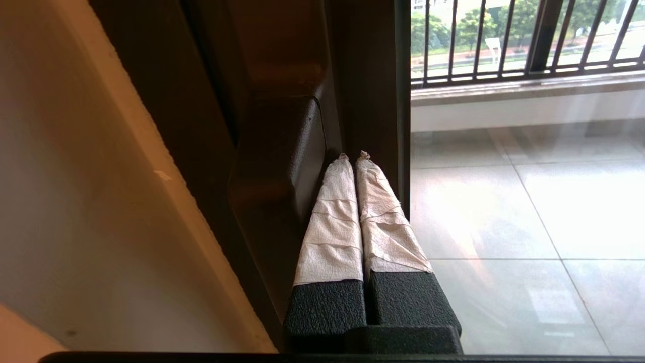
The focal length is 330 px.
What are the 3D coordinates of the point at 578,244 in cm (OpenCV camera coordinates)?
(110.2, 24.7, 140.3)

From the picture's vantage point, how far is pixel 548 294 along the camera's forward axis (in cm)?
126.3

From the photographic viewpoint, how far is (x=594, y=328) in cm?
113.8

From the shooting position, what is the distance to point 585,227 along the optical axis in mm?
1463

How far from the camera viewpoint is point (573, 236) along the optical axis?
1.438 m

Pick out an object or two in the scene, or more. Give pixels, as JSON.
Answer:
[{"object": "dark pull handle", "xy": [282, 166]}]

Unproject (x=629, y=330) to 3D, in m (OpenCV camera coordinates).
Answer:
(1.051, 0.494, 1.116)

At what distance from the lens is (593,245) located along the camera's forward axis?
1386mm

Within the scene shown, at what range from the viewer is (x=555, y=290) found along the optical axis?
126.5 centimetres

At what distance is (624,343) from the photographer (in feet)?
3.578

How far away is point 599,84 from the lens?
5.962ft
